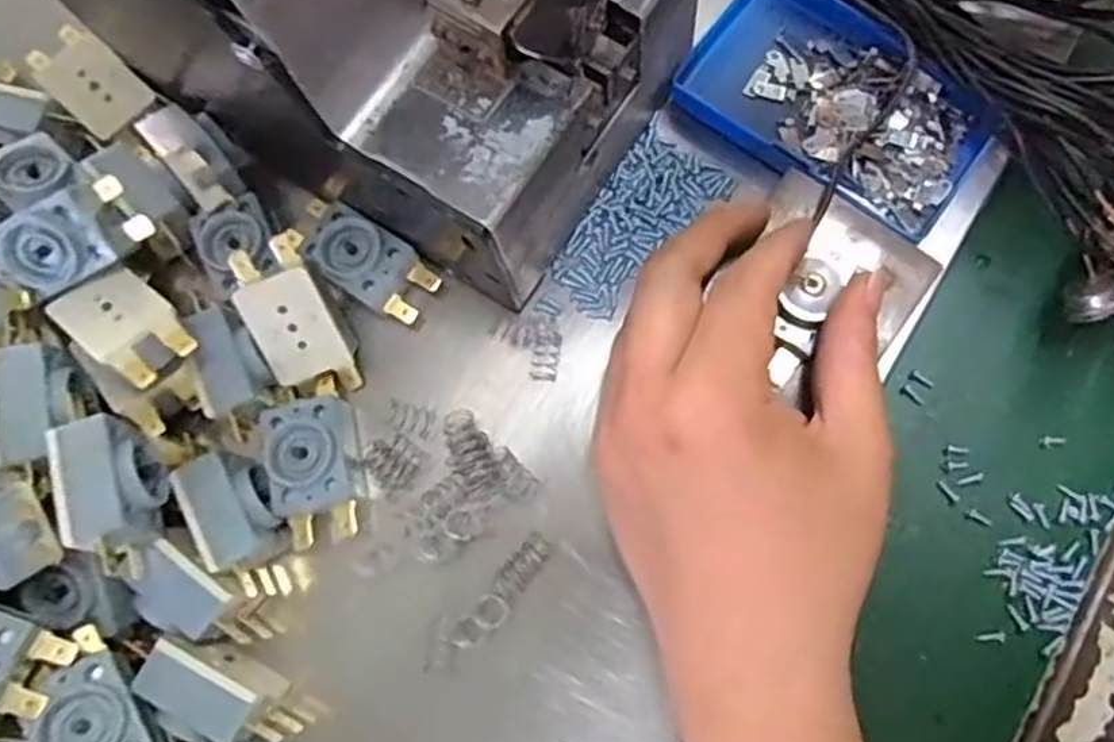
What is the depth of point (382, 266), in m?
0.293
